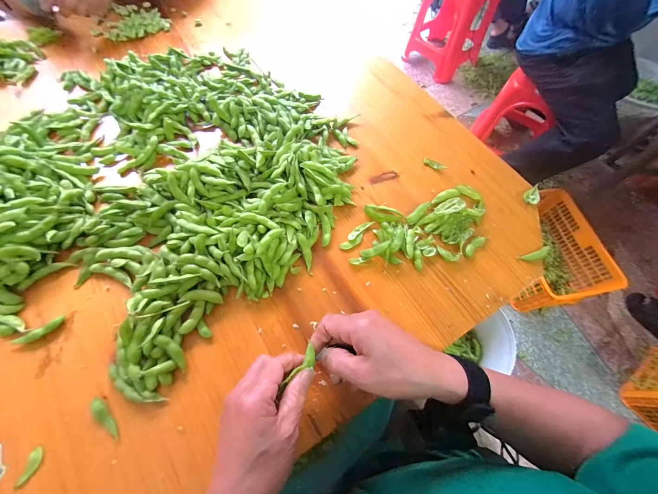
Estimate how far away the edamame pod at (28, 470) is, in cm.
28.0
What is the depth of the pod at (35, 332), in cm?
33.2
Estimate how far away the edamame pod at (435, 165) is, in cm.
47.8
